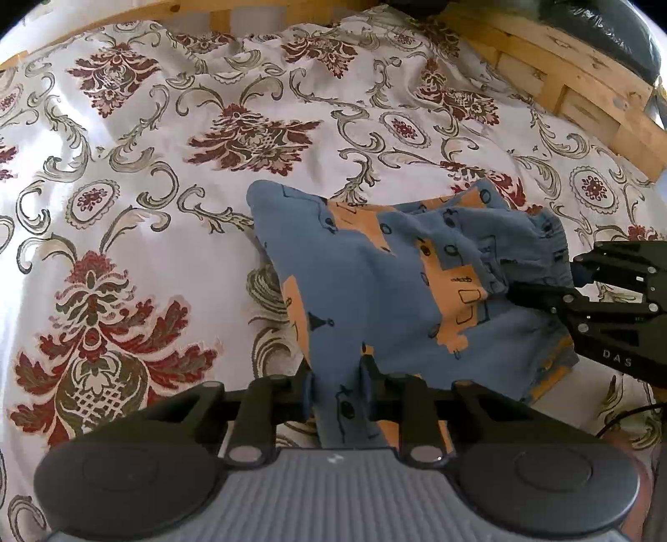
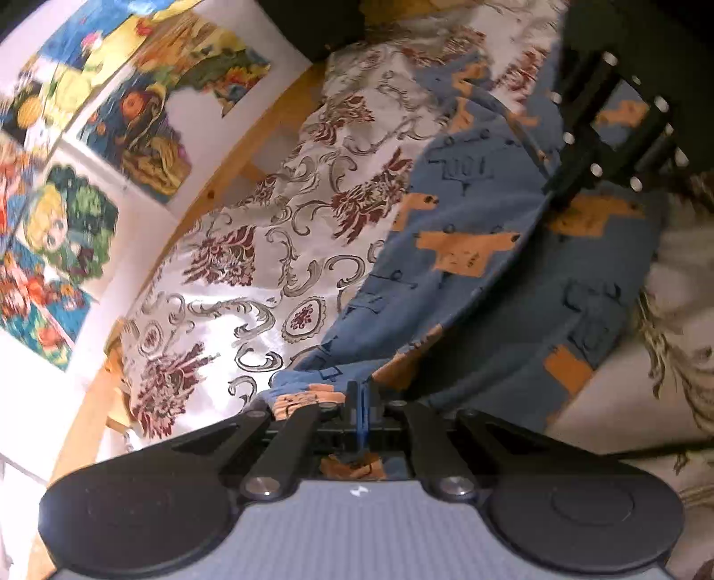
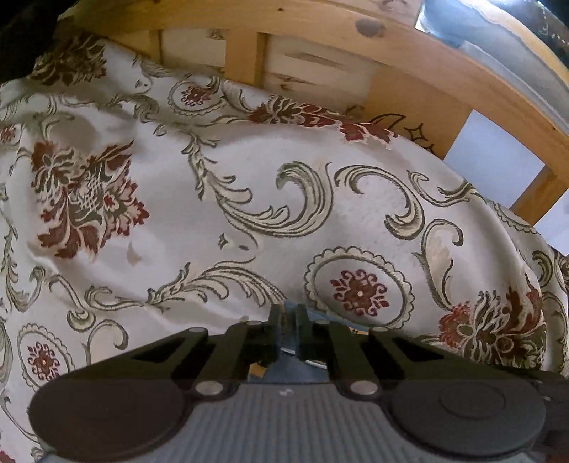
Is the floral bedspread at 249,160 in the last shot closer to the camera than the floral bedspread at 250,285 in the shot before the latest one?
Yes.
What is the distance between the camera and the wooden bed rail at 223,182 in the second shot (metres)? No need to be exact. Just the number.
0.75
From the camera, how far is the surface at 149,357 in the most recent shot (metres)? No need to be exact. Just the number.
0.07
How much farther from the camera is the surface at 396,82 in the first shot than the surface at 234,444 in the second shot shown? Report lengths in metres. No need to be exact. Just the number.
0.38
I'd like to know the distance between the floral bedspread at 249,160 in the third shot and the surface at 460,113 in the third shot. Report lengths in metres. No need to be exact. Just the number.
0.24
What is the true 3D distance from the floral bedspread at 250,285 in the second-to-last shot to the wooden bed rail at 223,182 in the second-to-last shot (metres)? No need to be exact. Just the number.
0.41
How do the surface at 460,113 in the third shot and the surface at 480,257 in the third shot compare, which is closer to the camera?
surface at 480,257 in the third shot
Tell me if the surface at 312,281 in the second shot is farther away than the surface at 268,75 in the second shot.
No.
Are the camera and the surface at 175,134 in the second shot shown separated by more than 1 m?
No.
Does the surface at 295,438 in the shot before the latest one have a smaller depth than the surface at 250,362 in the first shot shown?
Yes.
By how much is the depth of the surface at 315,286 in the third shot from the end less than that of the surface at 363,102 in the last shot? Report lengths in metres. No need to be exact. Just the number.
0.13
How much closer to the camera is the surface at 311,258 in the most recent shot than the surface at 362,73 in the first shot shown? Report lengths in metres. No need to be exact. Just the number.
0.27
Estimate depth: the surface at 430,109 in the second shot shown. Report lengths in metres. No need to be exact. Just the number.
0.44
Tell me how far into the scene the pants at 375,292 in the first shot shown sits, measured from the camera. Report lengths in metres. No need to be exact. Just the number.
0.17
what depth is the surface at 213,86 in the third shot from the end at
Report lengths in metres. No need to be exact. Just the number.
0.35
